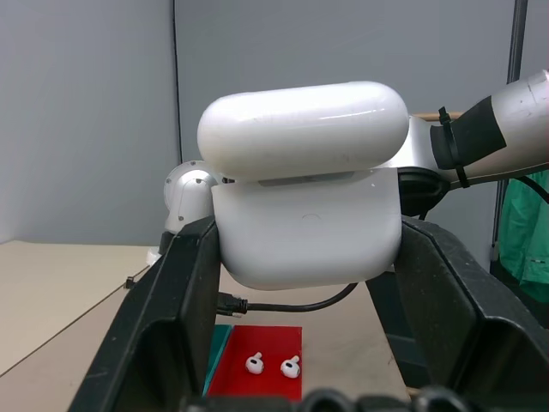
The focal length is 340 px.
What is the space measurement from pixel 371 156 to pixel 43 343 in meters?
0.435

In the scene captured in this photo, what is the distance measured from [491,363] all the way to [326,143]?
5.4 centimetres

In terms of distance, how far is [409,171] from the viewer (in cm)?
26.8

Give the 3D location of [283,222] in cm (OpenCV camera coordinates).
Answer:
(0.2, 0.4, 9.0)

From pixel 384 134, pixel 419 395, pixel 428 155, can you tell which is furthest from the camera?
pixel 428 155

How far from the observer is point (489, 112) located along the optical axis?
9.97 inches

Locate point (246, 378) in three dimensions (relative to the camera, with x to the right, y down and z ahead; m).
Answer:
(-0.026, 0.159, 0.311)

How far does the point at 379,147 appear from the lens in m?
0.077

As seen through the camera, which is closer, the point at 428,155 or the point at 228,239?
the point at 228,239

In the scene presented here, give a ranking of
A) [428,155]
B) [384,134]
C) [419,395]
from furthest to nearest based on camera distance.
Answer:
[428,155] > [384,134] > [419,395]

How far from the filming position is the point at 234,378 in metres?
0.312

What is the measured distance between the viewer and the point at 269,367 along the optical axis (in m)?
0.324

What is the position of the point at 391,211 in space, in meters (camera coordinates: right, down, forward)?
(0.031, 0.001, 0.089)

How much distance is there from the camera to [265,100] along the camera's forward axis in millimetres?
77

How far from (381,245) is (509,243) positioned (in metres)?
1.076

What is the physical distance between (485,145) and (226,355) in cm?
28.6

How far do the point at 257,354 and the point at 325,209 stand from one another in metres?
0.285

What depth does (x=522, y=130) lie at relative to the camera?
238 millimetres

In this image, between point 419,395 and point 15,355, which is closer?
point 419,395

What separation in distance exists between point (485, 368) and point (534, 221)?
41.19 inches

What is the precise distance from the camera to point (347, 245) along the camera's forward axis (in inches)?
3.49

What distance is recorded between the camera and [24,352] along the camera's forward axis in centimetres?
35.3

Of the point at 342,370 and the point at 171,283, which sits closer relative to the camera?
the point at 171,283
